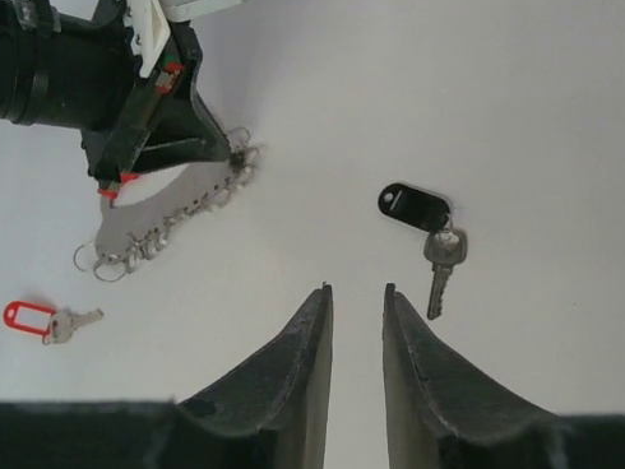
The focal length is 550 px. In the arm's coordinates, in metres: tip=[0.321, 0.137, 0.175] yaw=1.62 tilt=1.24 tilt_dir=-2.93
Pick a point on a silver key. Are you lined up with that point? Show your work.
Silver key: at (445, 245)
Where the gripper would land if it went straight down: (490, 357)
Gap right in the image ≈ -0.020 m
Gap up in the image ≈ 0.064 m
Image right, in the arm's axes = (cos(yaw), sin(yaw)) = (cos(1.62), sin(1.62)) = (-0.049, 0.999)
Image up, in the arm's axes = (-sin(yaw), cos(yaw)) = (-0.999, -0.049)
Move = gap right × image right + gap up × image up = -0.020 × (-0.049, 0.999) + 0.064 × (-0.999, -0.049) = (-0.063, -0.023) m
New position = tip + move = (0.321, 0.137) + (-0.063, -0.023) = (0.258, 0.114) m
Distance to move = √((-0.063)² + (-0.023)²) = 0.067 m
Lined up (within 0.02 m)? 0.067 ≥ 0.02, so no
